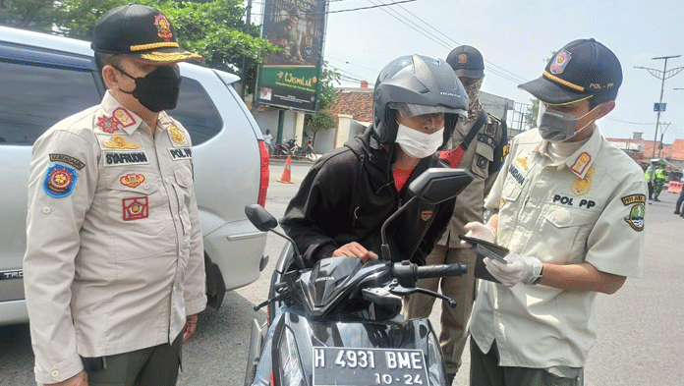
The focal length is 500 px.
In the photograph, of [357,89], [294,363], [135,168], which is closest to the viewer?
[294,363]

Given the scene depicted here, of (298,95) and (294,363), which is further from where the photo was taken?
(298,95)

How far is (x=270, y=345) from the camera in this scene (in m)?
1.48

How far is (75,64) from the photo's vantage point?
2973 millimetres

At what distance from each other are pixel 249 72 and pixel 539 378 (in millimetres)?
23277

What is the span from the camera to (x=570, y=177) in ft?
6.00

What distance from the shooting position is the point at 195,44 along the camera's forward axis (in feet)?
59.1

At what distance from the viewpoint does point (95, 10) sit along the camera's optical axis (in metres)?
12.5

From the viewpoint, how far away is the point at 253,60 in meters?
21.1

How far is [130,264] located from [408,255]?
1026mm

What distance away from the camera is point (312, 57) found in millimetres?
27031

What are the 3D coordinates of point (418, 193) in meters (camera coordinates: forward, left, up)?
(1.40, -0.21, 0.00)

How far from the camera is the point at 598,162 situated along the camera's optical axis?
5.87ft

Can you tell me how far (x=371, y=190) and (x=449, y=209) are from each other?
1.27 ft

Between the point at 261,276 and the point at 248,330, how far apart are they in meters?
1.42

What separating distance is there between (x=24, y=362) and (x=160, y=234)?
206 cm

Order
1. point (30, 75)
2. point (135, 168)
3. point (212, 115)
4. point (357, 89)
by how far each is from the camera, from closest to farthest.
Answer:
point (135, 168), point (30, 75), point (212, 115), point (357, 89)

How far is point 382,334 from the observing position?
143 centimetres

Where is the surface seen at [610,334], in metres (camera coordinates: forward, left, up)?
(4.55, -2.43, -1.28)

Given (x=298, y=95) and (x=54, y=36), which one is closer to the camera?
(x=54, y=36)

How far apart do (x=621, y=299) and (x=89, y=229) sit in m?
5.90

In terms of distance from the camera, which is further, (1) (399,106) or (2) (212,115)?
(2) (212,115)

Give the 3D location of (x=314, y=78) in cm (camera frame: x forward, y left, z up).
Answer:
(2712, 146, 621)
